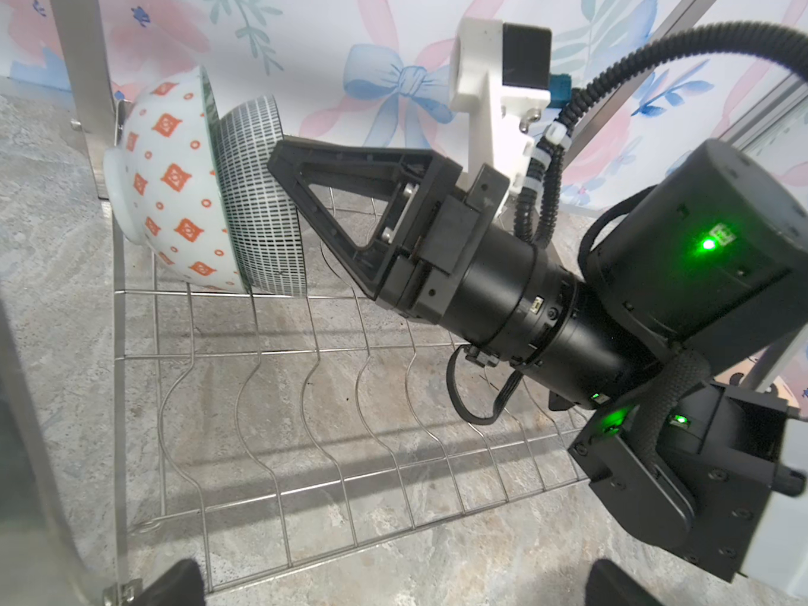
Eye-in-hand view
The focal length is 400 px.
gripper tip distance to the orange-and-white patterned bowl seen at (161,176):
19 cm
